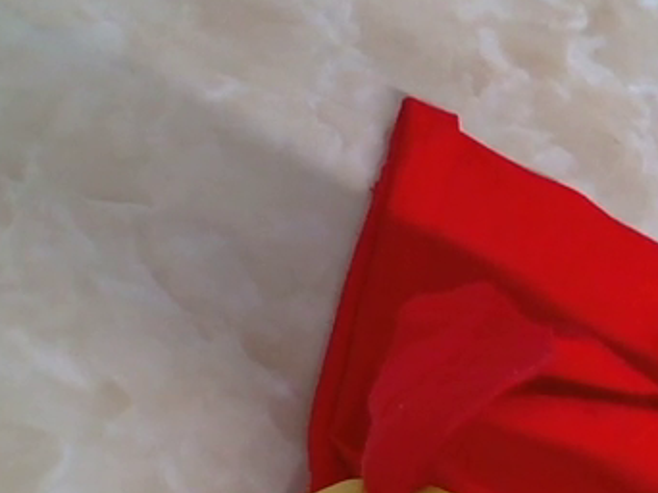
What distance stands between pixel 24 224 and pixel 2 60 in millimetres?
63

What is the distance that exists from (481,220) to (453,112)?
0.054 metres

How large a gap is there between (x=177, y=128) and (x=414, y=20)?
12.7 centimetres

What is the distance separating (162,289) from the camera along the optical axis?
26.5 centimetres

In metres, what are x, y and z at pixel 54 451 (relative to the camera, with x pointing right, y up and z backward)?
(-0.083, -0.063, -0.236)

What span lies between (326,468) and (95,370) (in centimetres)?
8.1

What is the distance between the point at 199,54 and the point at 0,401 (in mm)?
148

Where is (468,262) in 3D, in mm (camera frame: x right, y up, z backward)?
(56, -7, -302)

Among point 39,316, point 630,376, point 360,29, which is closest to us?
point 39,316

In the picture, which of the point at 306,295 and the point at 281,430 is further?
the point at 306,295

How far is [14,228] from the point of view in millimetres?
257

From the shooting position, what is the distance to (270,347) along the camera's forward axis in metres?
0.269

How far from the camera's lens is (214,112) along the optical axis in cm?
29.6

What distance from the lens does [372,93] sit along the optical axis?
0.323 metres

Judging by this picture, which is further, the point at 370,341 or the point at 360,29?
the point at 360,29

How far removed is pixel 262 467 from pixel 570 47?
0.255m

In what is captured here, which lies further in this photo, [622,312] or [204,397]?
[622,312]

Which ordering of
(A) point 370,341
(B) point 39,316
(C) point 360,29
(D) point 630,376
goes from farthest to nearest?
(C) point 360,29
(D) point 630,376
(A) point 370,341
(B) point 39,316

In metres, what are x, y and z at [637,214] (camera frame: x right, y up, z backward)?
(0.146, 0.015, -0.347)

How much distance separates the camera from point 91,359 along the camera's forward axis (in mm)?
249

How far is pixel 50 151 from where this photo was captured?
0.270 metres

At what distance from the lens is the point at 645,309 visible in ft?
1.038

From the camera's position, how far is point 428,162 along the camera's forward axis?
0.311 m
